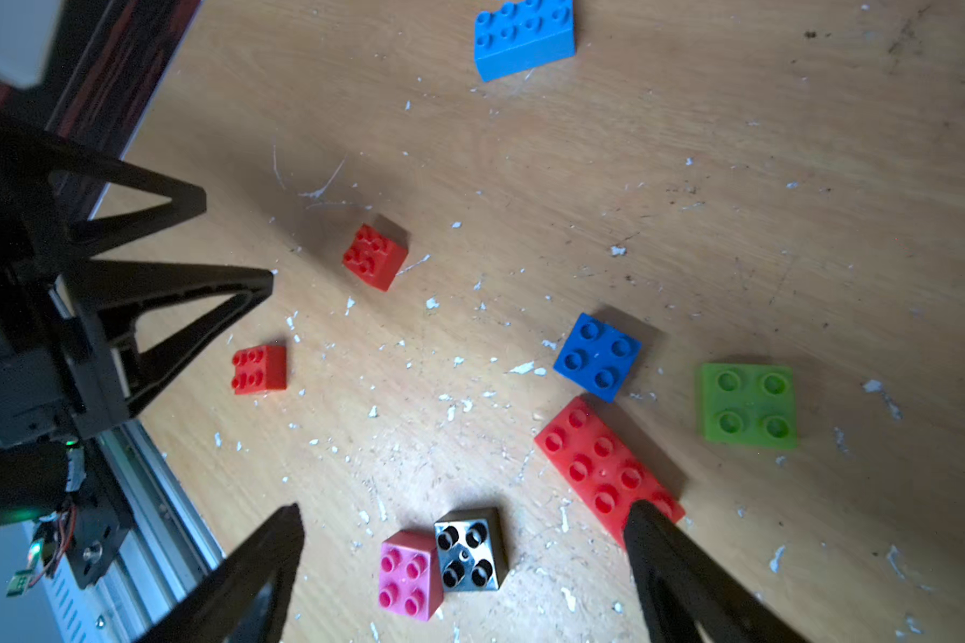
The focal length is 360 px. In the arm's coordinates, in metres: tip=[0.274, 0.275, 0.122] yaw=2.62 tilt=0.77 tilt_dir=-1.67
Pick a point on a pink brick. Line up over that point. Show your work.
Pink brick: pixel (410, 581)
Going straight down, the gripper lands at: (532, 463)
Error right in the picture ≈ -0.065 m
Error up in the picture ≈ -0.058 m
Picture right, in the arm's axes = (cos(yaw), sin(yaw)) = (cos(2.62), sin(2.62)) = (-0.867, 0.498)
Picture up, in the arm's axes = (-sin(yaw), cos(yaw)) = (-0.498, -0.867)
Move = error right × picture right + error up × picture up = -0.065 × (-0.867, 0.498) + (-0.058) × (-0.498, -0.867) = (0.085, 0.018) m
Goal = tip + move = (0.274, 0.275) + (0.085, 0.018) = (0.359, 0.293) m
Distance to move = √(0.085² + 0.018²) = 0.087 m
Lined up to begin with (within 0.02 m)? 0.087 ≥ 0.02, so no
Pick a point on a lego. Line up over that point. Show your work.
Lego: pixel (593, 460)
Going straight down, the gripper lands at: (532, 463)
Error right in the picture ≈ 0.032 m
Error up in the picture ≈ 0.005 m
Picture right, in the arm's axes = (cos(yaw), sin(yaw)) = (cos(2.62), sin(2.62)) = (-0.867, 0.498)
Picture up, in the arm's axes = (-sin(yaw), cos(yaw)) = (-0.498, -0.867)
Move = error right × picture right + error up × picture up = 0.032 × (-0.867, 0.498) + 0.005 × (-0.498, -0.867) = (-0.030, 0.012) m
Goal = tip + move = (0.274, 0.275) + (-0.030, 0.012) = (0.244, 0.287) m
Distance to move = √((-0.030)² + 0.012²) = 0.032 m
Lined up to begin with (within 0.02 m)? 0.032 ≥ 0.02, so no
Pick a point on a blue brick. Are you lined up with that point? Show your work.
Blue brick: pixel (525, 35)
Going straight down, the gripper lands at: (532, 463)
Error right in the picture ≈ 0.010 m
Error up in the picture ≈ 0.242 m
Picture right, in the arm's axes = (cos(yaw), sin(yaw)) = (cos(2.62), sin(2.62)) = (-0.867, 0.498)
Picture up, in the arm's axes = (-sin(yaw), cos(yaw)) = (-0.498, -0.867)
Move = error right × picture right + error up × picture up = 0.010 × (-0.867, 0.498) + 0.242 × (-0.498, -0.867) = (-0.129, -0.205) m
Goal = tip + move = (0.274, 0.275) + (-0.129, -0.205) = (0.145, 0.070) m
Distance to move = √((-0.129)² + (-0.205)²) = 0.242 m
Lined up (within 0.02 m)? 0.242 ≥ 0.02, so no
